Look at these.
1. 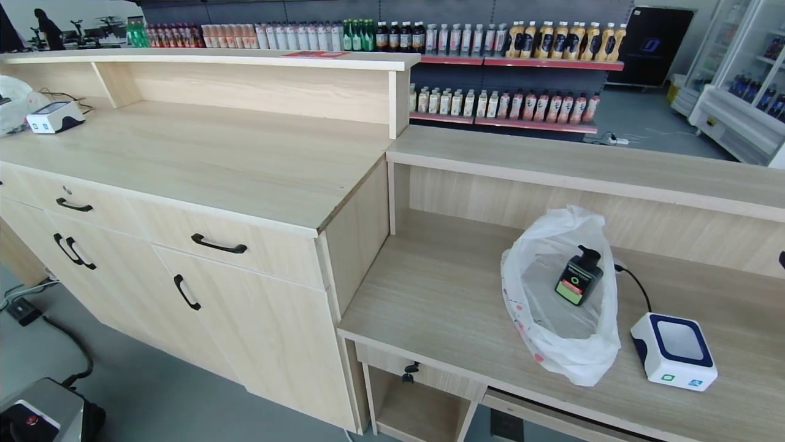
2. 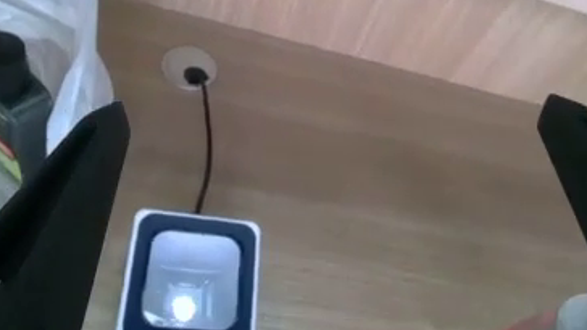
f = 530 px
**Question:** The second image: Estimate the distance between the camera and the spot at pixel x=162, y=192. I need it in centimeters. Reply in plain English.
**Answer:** The depth of the spot at pixel x=162, y=192 is 46.6 cm.

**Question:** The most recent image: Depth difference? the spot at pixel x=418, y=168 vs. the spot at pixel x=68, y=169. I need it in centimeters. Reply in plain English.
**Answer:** With the spot at pixel x=68, y=169 set to zero depth, the spot at pixel x=418, y=168 sits at 47.2 cm.

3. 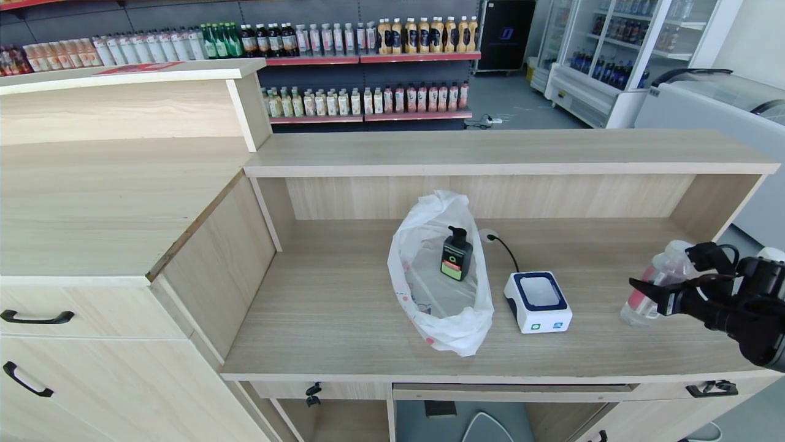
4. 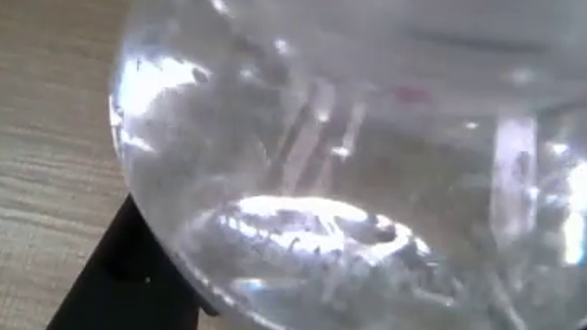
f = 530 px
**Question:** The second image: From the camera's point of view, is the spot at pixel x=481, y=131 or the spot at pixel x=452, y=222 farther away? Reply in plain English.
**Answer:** Of the pair the spot at pixel x=452, y=222 and the spot at pixel x=481, y=131, the one farther out is the spot at pixel x=481, y=131.

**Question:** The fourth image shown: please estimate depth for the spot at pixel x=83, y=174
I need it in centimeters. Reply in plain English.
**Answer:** The estimated depth of the spot at pixel x=83, y=174 from the camera is 20.5 cm.

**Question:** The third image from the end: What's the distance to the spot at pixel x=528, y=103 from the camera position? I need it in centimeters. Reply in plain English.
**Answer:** The spot at pixel x=528, y=103 sits 67.2 cm from the camera.

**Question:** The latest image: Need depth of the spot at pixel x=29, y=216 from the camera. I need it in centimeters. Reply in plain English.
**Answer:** The spot at pixel x=29, y=216 lies at roughly 19.8 cm from the camera.

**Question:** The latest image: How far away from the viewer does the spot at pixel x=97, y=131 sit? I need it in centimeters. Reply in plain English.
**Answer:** The camera is separated from the spot at pixel x=97, y=131 by 21.2 cm.

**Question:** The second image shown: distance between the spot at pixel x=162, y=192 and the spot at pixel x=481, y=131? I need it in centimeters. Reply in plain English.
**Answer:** The distance of the spot at pixel x=162, y=192 from the spot at pixel x=481, y=131 is about 38.0 cm.

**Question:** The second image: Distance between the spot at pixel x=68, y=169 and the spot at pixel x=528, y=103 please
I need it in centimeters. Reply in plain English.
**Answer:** The distance from the spot at pixel x=68, y=169 to the spot at pixel x=528, y=103 is 67.2 cm.

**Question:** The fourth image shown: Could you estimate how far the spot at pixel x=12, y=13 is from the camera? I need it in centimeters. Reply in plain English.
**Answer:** The camera is separated from the spot at pixel x=12, y=13 by 22.9 cm.

